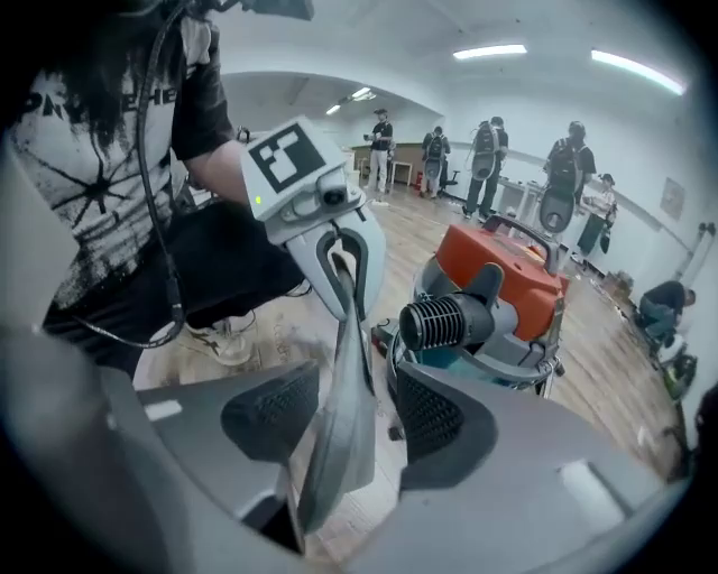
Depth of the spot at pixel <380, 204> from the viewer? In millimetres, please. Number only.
2124
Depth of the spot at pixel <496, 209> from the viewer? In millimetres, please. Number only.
2945
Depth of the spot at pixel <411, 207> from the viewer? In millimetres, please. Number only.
2182
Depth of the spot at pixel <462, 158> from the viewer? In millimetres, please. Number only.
3132
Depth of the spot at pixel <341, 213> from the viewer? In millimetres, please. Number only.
161
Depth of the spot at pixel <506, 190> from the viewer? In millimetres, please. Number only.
2593
